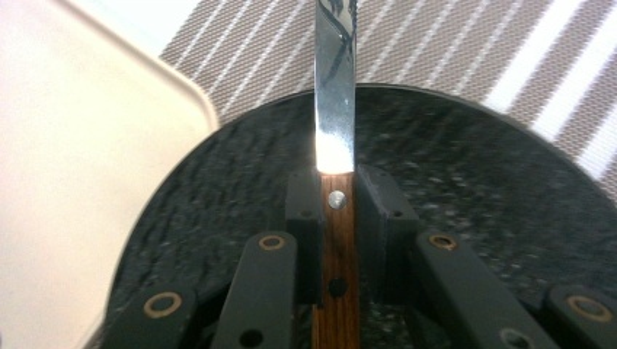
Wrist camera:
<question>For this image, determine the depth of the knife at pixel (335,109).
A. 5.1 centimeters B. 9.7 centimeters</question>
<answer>B</answer>
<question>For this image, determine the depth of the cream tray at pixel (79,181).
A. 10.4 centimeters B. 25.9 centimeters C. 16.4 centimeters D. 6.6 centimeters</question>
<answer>C</answer>
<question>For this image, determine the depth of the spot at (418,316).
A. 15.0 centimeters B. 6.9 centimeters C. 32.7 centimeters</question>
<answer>B</answer>
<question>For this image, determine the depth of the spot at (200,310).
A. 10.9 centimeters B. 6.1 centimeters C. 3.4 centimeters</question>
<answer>B</answer>
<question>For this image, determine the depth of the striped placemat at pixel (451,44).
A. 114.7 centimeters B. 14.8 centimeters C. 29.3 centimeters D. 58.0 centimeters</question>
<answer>B</answer>
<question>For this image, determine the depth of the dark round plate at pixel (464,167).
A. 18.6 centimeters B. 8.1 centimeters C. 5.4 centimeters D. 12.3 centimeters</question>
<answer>D</answer>
